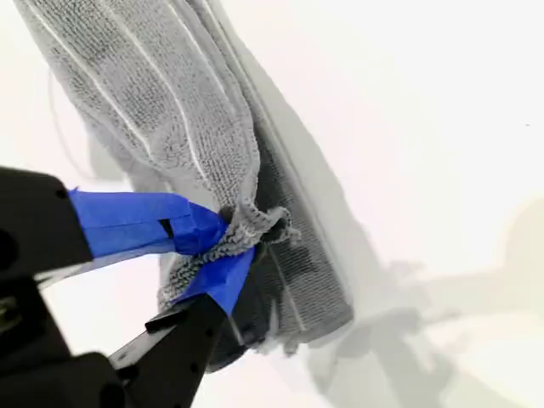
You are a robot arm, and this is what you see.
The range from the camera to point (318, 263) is 6.6 in.
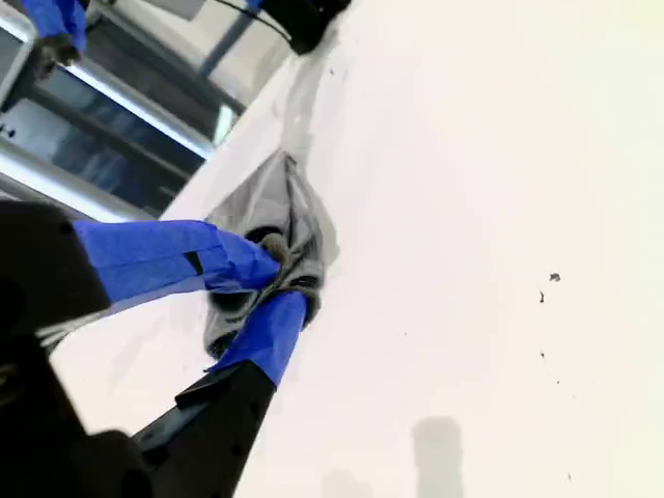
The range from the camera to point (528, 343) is 6.6 in.
